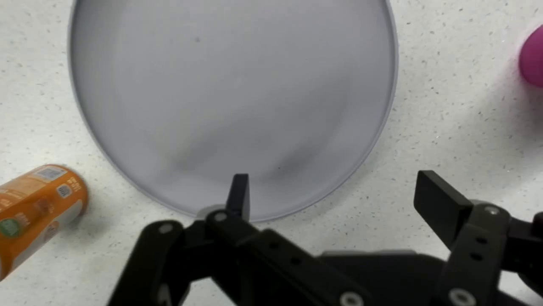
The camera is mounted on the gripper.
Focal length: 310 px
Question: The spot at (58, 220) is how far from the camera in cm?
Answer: 24.4cm

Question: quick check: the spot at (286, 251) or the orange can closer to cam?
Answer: the spot at (286, 251)

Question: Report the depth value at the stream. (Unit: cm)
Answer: not visible

